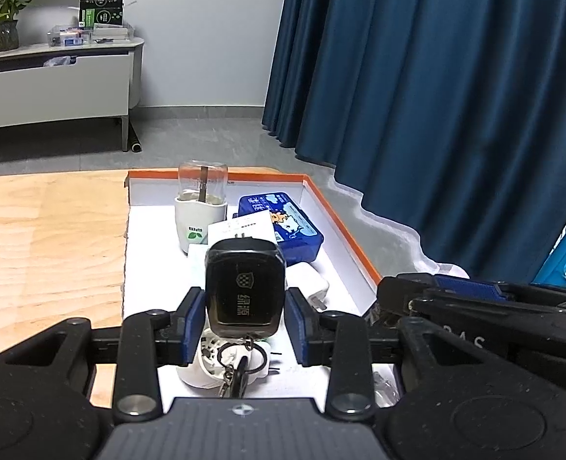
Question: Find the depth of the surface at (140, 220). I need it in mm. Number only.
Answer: 389

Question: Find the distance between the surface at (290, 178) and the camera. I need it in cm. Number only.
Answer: 45.9

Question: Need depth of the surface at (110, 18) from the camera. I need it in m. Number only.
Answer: 1.179

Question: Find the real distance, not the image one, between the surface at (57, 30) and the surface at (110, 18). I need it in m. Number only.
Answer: 0.232

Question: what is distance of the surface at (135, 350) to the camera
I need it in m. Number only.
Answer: 0.080

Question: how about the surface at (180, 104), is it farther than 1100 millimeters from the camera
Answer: yes

